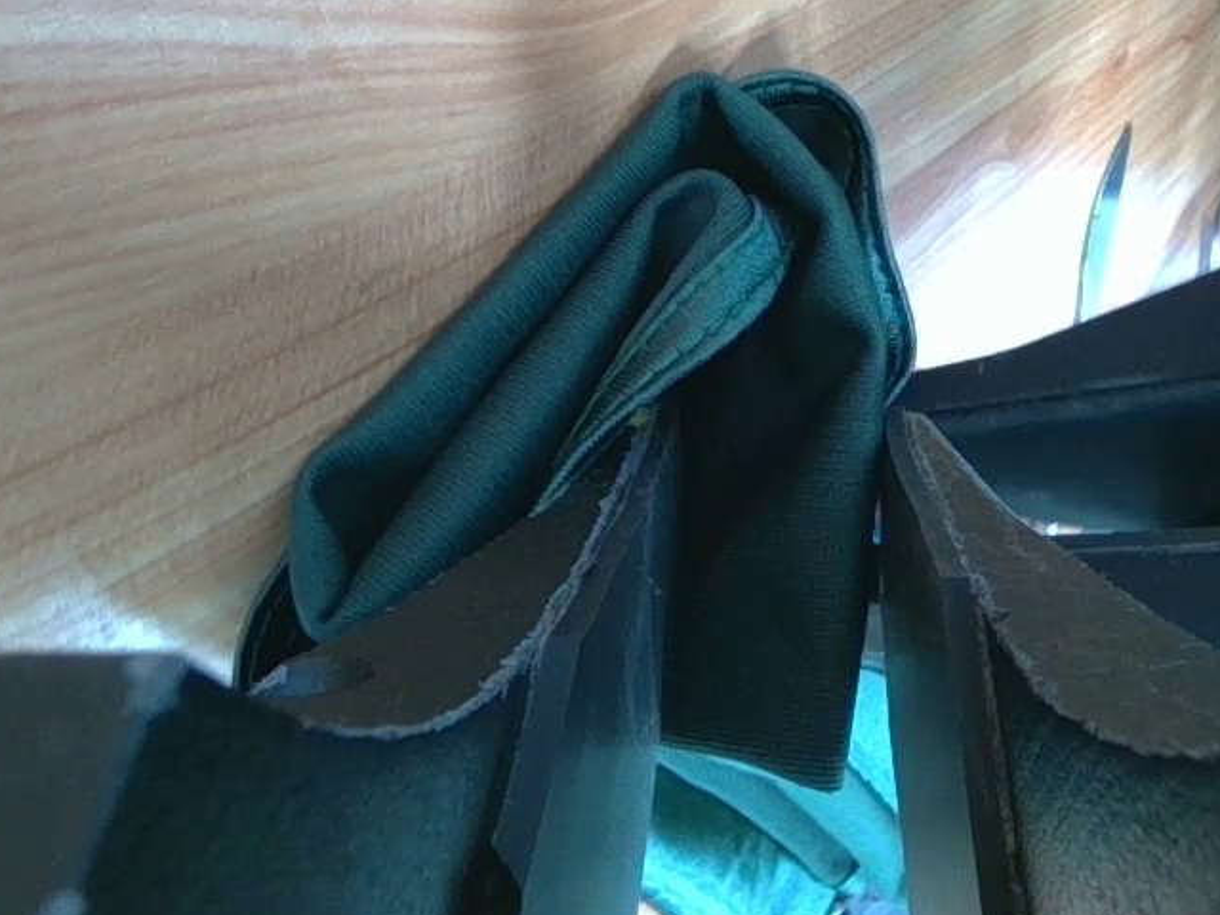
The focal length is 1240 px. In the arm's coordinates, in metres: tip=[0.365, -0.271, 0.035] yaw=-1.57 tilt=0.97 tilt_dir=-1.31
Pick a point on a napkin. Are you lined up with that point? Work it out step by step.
Napkin: at (692, 300)
Spot straight below the gripper: (620, 357)
Gap right in the image ≈ -0.007 m, ignoring height (the point only appears right of the landing spot because of the viewpoint)
Gap up in the image ≈ 0.023 m
Image right, in the arm's axes = (cos(yaw), sin(yaw)) = (cos(-1.57), sin(-1.57)) = (0.001, -1.000)
Image up, in the arm's axes = (-sin(yaw), cos(yaw)) = (1.000, 0.001)
Move = gap right × image right + gap up × image up = -0.007 × (0.001, -1.000) + 0.023 × (1.000, 0.001) = (0.023, 0.007) m
Target = tip + move = (0.365, -0.271) + (0.023, 0.007) = (0.388, -0.264) m
Distance to move = √(0.023² + 0.007²) = 0.024 m
Lined up (within 0.02 m)? 0.024 ≥ 0.02, so no
